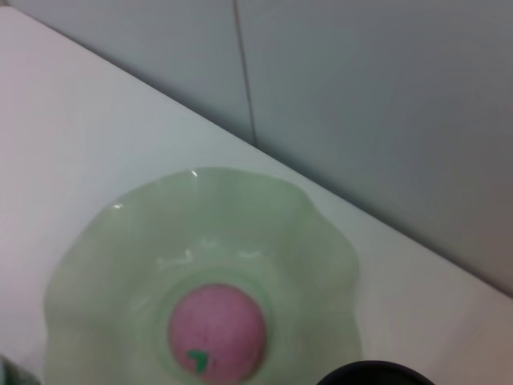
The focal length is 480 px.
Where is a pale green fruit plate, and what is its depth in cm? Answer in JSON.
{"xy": [246, 230], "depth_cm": 39.3}
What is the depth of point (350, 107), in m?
0.35
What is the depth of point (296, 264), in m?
0.37
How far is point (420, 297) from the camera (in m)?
0.37
